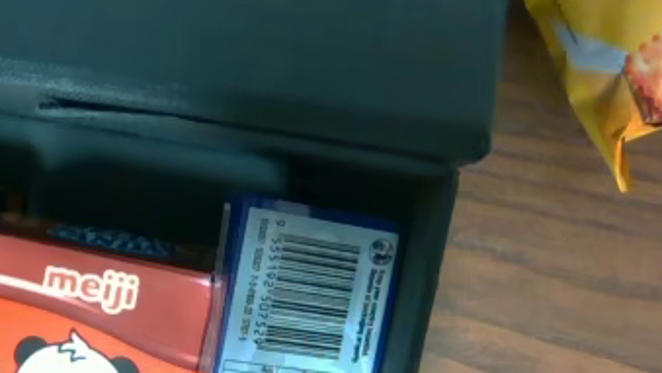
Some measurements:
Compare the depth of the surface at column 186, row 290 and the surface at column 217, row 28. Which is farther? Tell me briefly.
The surface at column 186, row 290, by depth.
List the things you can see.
A dark box, a red and orange Meiji package, a blue package with a barcode label, a yellow packet and a wooden surface.
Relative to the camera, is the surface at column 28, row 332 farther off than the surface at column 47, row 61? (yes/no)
yes
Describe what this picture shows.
A dark open box on a wooden surface holds a red and orange Meiji package with a panda on it and a blue-edged package with a barcode, while part of a yellow packet lies outside the box at the top right.
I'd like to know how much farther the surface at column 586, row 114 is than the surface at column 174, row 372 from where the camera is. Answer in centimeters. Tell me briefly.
3.1 centimetres farther.
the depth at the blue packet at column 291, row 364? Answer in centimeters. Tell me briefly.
Close to 13.3 centimetres.
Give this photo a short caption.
Packaged items in a dark box
